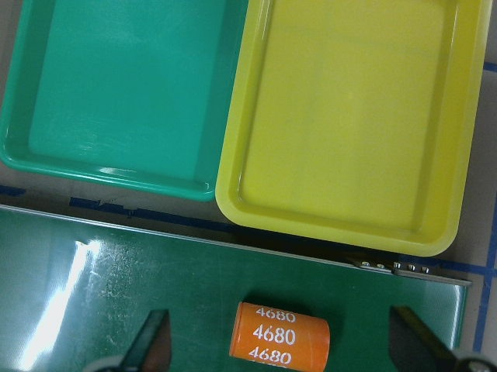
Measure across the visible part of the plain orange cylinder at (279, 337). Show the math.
Actual size ≈ 8.4 cm
Opposite edges: (234, 328), (328, 347)
Size in pixels = sqrt((328 - 234)^2 + (347 - 328)^2) = 96 px
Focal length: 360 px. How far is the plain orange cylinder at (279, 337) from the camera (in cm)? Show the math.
Depth = focal length * actual size / size in pixels = 360 * 8.4 / 96 = 31.5 cm
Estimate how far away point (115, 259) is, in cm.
33.3
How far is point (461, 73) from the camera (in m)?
0.397
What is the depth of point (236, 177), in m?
0.392
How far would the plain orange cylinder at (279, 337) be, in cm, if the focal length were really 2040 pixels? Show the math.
Depth = focal length * actual size / size in pixels = 2040 * 8.4 / 96 = 178.5 cm
